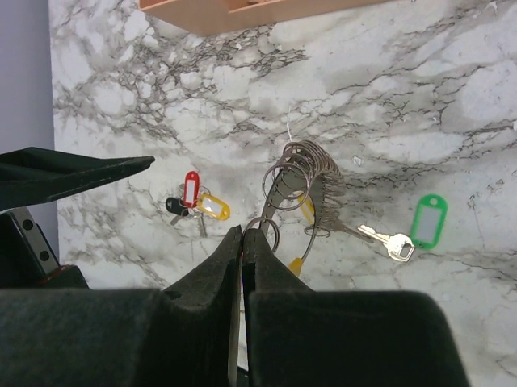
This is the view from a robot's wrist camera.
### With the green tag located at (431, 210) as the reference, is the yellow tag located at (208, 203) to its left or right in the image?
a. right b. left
b

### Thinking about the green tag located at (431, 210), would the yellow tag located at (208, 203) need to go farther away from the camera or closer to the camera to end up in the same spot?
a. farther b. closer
b

